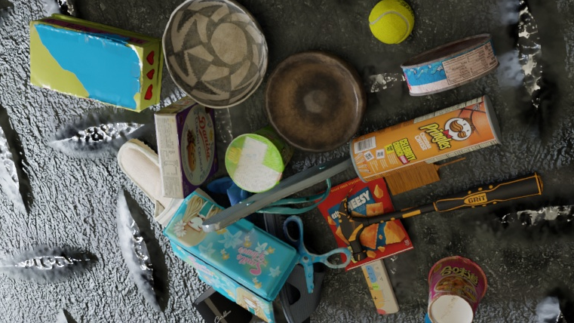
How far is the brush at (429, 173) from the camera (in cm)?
110.8
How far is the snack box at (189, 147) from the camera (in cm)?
115.6
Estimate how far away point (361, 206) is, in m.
1.144
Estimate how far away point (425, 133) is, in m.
1.021
